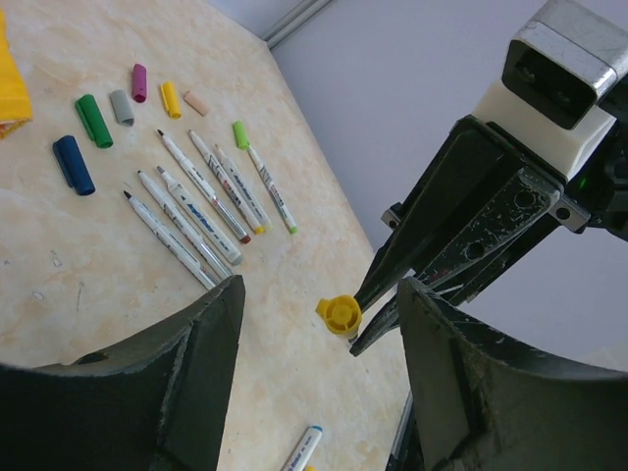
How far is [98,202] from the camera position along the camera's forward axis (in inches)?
10.53

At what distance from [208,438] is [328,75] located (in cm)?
81.4

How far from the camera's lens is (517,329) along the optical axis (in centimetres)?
74.1

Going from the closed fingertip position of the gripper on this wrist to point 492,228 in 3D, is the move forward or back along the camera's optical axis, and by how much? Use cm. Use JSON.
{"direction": "forward", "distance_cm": 3.5}

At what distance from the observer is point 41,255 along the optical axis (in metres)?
0.218

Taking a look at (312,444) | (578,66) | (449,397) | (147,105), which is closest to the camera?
(449,397)

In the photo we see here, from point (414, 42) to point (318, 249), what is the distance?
480 mm

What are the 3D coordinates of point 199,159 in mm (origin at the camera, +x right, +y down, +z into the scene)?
(-124, -80, 398)

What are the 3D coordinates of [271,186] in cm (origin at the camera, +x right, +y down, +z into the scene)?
(-6.1, -6.4, 49.5)

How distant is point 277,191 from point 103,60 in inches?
9.15

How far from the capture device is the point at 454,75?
725mm

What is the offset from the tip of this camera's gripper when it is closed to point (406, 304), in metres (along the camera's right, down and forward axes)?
(0.029, 0.004, -0.020)

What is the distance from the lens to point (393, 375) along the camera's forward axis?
1.868 feet

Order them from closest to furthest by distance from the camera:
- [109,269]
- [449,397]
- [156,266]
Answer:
[449,397] → [109,269] → [156,266]

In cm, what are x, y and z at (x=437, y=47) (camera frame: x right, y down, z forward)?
(22.6, -36.1, 72.9)

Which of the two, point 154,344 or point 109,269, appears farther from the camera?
point 109,269

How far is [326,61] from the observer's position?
2.661 ft

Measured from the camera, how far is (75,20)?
0.332 m

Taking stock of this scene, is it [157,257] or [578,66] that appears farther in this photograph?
[157,257]

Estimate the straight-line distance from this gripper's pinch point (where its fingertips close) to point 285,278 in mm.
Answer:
289

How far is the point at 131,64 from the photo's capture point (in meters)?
0.372

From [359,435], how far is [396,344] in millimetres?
241

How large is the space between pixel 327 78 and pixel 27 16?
600 mm

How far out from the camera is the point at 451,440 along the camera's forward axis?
8.6 cm

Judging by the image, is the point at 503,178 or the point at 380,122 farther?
the point at 380,122

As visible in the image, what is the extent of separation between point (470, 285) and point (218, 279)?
0.211m

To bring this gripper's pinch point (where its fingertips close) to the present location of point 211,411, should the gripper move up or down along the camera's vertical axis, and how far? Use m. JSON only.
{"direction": "down", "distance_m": 0.030}
